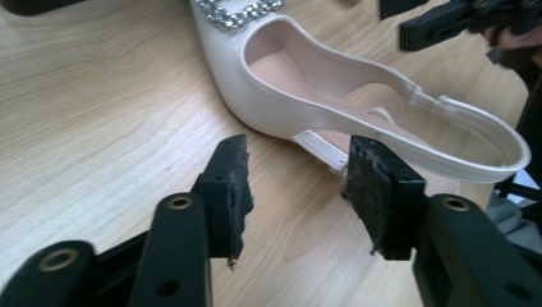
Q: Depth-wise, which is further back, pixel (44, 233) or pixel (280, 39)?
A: The more distant is pixel (280, 39).
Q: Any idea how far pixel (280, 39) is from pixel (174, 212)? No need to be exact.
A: I get 182mm.
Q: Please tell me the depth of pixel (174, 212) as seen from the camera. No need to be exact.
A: Approximately 67mm.
